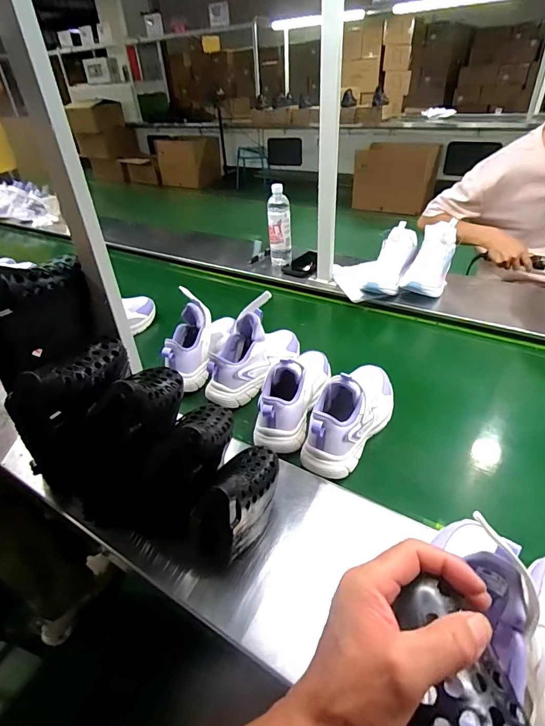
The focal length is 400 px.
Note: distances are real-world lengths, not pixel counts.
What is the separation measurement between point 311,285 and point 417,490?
0.70m

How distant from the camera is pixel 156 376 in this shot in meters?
0.52

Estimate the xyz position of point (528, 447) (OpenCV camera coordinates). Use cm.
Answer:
(40.8, 13.5, 63.5)

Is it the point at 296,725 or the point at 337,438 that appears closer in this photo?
the point at 296,725

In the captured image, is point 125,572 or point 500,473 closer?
point 500,473

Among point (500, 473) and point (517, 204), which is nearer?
point (500, 473)

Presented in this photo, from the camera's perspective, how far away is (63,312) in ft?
1.74

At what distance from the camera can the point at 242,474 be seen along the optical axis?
47.3cm

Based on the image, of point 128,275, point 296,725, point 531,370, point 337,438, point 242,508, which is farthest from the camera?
point 128,275

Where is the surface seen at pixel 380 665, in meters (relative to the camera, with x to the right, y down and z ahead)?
(0.056, 0.157, 0.205)

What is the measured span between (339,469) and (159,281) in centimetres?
71.8

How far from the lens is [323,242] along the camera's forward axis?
3.435 ft

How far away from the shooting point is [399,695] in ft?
0.64

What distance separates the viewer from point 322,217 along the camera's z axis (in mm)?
1017

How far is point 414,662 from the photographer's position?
200 mm

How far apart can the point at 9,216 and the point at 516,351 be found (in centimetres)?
211.7

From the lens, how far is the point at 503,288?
122.9 cm

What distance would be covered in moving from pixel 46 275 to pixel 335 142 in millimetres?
705

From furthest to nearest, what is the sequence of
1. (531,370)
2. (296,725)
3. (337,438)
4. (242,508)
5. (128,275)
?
(128,275)
(531,370)
(337,438)
(242,508)
(296,725)

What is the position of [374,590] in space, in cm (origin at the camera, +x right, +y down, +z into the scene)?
(6.1, 13.7, 23.8)

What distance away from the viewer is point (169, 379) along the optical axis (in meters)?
0.53

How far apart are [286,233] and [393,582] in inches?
41.48

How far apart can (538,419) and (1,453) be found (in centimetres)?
96.1
